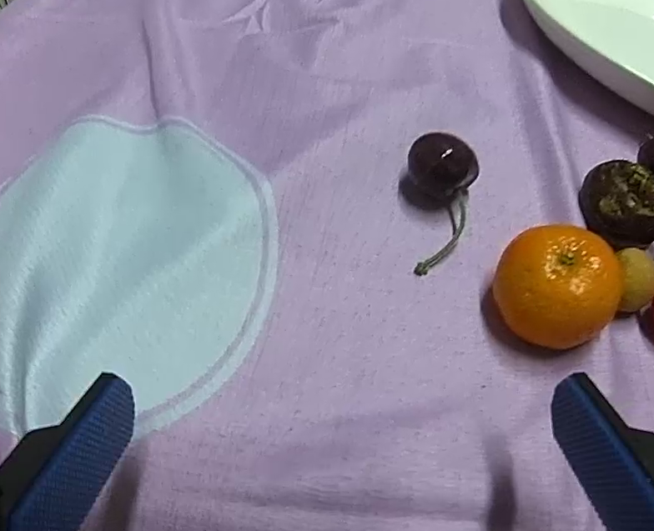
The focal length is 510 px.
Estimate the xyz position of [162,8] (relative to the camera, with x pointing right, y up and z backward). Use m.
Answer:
(-0.111, 0.169, -0.298)

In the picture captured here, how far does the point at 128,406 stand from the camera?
111 mm

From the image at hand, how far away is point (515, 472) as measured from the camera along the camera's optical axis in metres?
0.14

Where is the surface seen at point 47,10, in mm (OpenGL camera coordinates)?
(-215, 189, -311)

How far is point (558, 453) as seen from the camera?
0.460 ft

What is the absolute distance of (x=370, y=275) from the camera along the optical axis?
0.607 feet

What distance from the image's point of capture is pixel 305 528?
0.13 m

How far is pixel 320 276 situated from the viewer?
0.18m

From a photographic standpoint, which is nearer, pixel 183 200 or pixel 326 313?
pixel 326 313

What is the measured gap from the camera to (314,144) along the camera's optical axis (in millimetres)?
217

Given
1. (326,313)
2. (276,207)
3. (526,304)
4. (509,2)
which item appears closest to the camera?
(526,304)

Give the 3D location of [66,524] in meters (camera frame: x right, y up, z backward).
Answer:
(-0.048, -0.048, -0.077)

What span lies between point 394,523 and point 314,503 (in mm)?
23

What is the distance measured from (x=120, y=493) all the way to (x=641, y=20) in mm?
439

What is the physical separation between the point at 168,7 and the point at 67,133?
142mm

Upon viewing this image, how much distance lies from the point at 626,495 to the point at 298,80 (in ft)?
0.76

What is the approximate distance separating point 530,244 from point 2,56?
1.116ft

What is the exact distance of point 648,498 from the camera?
66mm

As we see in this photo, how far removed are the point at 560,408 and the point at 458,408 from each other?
0.05 metres

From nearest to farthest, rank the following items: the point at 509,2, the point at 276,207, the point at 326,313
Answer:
the point at 326,313
the point at 276,207
the point at 509,2

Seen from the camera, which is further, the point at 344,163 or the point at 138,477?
the point at 344,163

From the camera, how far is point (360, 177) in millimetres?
209

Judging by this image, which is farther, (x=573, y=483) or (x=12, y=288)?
(x=12, y=288)
